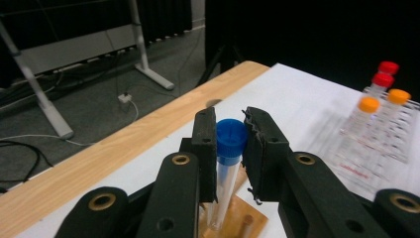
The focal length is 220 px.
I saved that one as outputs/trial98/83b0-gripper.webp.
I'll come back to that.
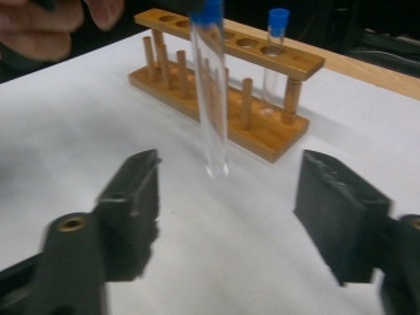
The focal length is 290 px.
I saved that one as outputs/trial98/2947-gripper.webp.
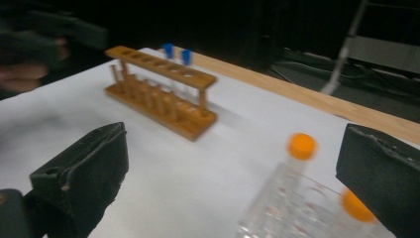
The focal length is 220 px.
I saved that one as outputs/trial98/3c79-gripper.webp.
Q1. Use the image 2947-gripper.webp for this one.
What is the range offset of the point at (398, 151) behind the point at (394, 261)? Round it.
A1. 0.2 meters

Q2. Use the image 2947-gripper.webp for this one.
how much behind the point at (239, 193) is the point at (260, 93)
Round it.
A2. 0.1 meters

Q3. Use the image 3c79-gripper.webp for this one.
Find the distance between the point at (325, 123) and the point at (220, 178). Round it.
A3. 0.2 meters

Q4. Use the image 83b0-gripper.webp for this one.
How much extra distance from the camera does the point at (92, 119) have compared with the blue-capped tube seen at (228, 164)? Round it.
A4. 1.3 meters

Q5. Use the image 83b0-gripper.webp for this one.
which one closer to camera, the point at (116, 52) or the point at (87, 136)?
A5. The point at (87, 136)

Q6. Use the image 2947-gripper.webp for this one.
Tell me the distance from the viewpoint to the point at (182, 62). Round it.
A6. 0.3 meters

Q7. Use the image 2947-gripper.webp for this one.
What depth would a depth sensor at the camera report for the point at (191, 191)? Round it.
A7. 0.3 meters

